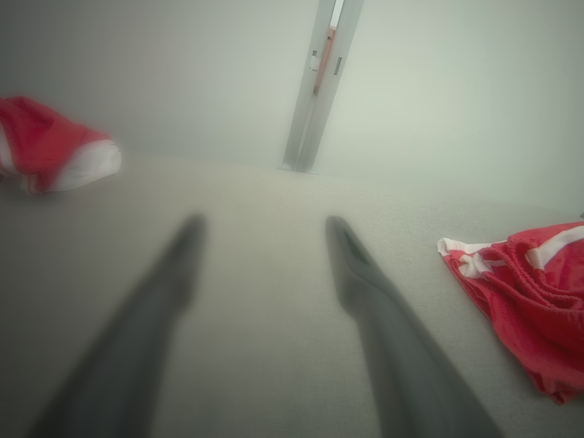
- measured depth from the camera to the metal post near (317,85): 64.8 centimetres
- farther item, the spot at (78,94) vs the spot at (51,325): The spot at (78,94)
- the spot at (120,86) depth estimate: 57.6 centimetres
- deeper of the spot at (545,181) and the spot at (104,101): The spot at (545,181)
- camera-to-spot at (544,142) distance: 81.4 centimetres
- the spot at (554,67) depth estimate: 70.1 centimetres
